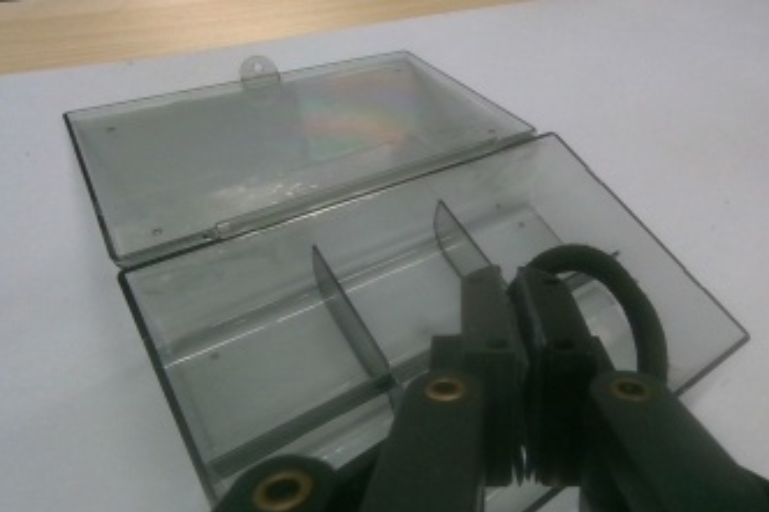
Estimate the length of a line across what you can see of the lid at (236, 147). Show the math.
Real size ~ 19.8 cm
Opposite edges: (92, 192), (455, 81)
Size in pixels = sqrt((455 - 92)**2 + (192 - 81)**2) = 380 px
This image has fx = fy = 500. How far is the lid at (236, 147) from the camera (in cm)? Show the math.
Depth = focal length * real size / size in pixels = 500 * 19.8 / 380 = 26.1 cm
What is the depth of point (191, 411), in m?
0.171
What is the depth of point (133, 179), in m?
0.218
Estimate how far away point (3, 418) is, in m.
0.160
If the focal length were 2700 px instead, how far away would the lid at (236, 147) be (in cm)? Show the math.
Depth = focal length * real size / size in pixels = 2700 * 19.8 / 380 = 140.7 cm
